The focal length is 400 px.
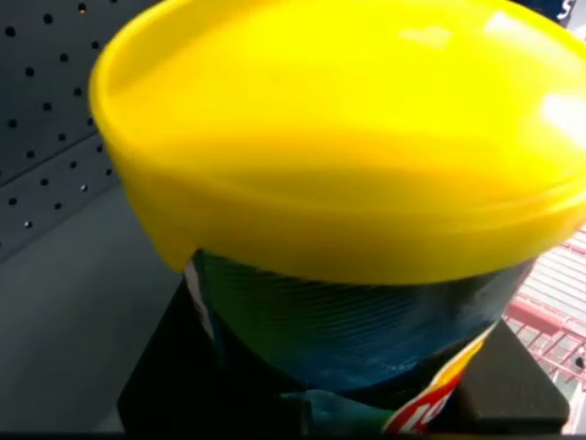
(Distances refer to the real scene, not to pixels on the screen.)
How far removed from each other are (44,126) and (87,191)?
57 mm

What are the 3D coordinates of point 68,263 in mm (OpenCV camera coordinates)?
(-154, 30, 270)

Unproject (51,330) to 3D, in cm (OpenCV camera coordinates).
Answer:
(-14.5, 6.7, 23.6)

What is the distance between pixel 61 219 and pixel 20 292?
6.2 centimetres

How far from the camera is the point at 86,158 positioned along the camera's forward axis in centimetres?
29.8

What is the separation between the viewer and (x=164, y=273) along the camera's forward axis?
26.7 cm

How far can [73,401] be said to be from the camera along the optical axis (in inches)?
8.19

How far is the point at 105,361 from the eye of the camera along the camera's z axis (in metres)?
0.223

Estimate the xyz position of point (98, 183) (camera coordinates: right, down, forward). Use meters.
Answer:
(-0.153, -0.028, 0.312)

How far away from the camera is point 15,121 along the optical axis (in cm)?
25.1

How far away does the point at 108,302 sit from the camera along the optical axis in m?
0.249

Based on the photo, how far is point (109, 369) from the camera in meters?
0.220

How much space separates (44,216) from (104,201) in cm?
4.4

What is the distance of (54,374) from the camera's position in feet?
0.714

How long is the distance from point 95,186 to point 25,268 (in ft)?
0.257

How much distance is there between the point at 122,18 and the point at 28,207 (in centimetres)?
14.8

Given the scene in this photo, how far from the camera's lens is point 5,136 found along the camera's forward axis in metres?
0.248
